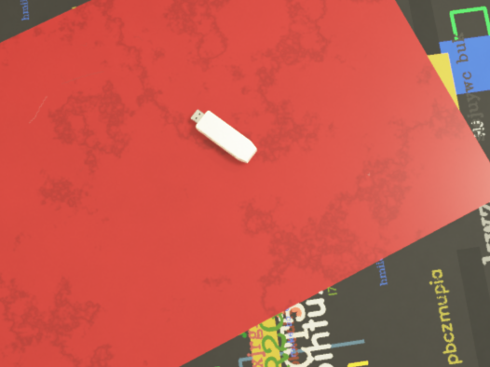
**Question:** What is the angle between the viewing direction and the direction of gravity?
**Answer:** 11°

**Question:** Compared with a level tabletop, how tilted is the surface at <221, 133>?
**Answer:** 0°

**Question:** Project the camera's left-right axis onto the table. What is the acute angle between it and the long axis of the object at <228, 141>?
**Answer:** 37°

